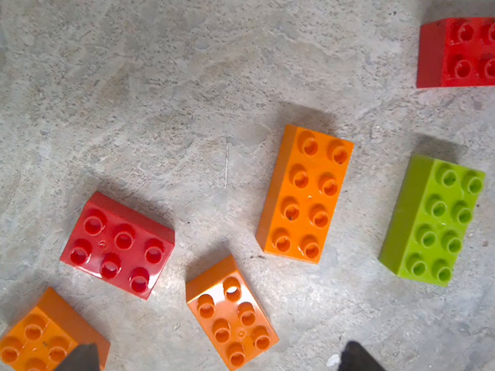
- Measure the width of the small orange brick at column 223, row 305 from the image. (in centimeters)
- It's about 3.1 cm across.
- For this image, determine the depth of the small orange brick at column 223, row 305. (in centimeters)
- The small orange brick at column 223, row 305 sits about 17.7 cm away.
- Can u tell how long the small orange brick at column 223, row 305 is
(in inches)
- Approximately 2.0 in.
